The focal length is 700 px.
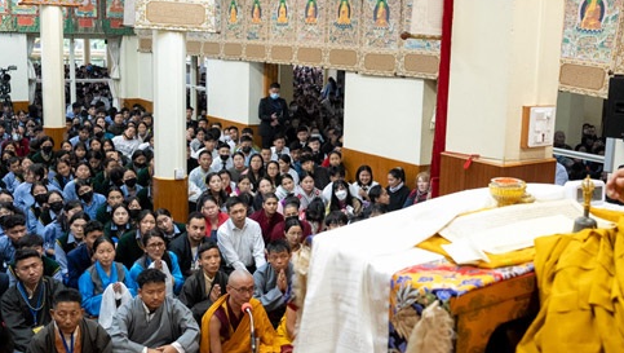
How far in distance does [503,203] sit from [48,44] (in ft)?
37.6

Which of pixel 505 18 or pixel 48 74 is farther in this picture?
pixel 48 74

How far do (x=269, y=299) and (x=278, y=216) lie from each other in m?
1.79

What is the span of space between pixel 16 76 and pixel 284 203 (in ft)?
40.5

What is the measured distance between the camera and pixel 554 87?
3.69 m

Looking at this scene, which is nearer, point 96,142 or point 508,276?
point 508,276

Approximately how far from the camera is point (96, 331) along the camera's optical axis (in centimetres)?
457

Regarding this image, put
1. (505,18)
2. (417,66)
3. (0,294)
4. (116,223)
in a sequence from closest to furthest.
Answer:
(505,18)
(0,294)
(116,223)
(417,66)

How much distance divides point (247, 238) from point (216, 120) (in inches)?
336

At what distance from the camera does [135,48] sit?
62.1ft

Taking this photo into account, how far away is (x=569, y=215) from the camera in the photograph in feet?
7.83

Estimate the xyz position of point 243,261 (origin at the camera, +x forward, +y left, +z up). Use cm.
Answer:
(688, 65, -82)

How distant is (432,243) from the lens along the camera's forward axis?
215 centimetres

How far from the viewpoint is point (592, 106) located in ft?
38.7

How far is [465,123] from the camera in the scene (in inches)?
146

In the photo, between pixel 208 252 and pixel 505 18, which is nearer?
pixel 505 18

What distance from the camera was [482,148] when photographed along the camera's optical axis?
359 cm

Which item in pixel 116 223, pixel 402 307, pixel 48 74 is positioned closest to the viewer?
pixel 402 307

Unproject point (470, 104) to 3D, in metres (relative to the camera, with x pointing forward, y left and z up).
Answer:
(3.66, -0.85, 0.39)

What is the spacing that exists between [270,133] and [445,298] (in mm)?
11016

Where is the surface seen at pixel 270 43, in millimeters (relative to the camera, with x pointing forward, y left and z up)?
(12655, 728, 2383)

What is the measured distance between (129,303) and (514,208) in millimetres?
3515

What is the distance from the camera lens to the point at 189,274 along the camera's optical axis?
632 cm
